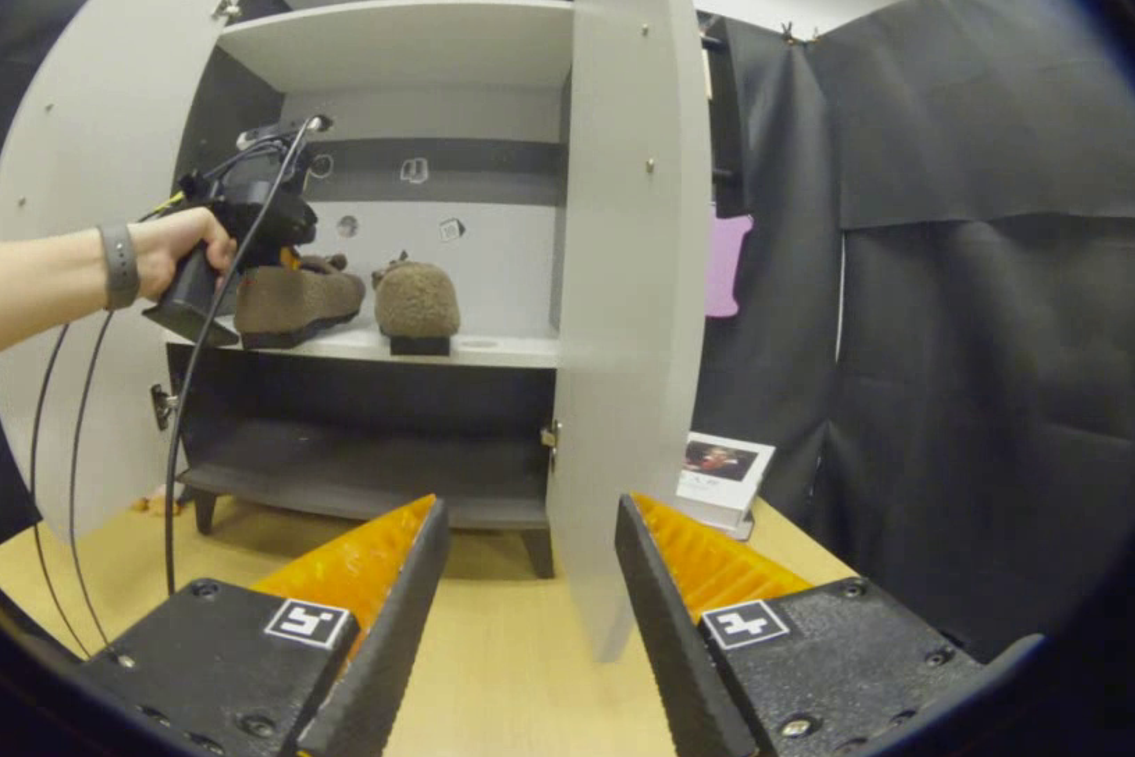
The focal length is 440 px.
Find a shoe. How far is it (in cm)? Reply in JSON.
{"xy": [417, 298], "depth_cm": 36.1}
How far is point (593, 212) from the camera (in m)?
0.32
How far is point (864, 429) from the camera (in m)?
0.85
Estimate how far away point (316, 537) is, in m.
0.52
